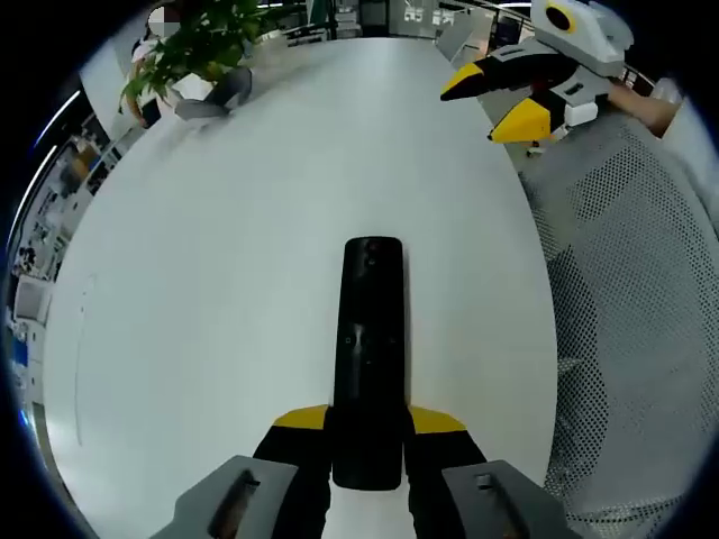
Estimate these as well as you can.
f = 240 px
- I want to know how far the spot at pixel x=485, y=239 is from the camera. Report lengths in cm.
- 16.8 cm
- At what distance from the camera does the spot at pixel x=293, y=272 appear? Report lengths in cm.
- 16.2 cm
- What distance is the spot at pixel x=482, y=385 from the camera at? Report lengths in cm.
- 12.9 cm
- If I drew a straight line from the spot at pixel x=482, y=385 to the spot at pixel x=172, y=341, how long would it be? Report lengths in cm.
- 23.6 cm
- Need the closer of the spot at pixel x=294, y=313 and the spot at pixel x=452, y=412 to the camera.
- The spot at pixel x=452, y=412
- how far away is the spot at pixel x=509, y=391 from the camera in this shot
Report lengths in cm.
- 12.6 cm
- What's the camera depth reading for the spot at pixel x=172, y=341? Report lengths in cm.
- 14.2 cm
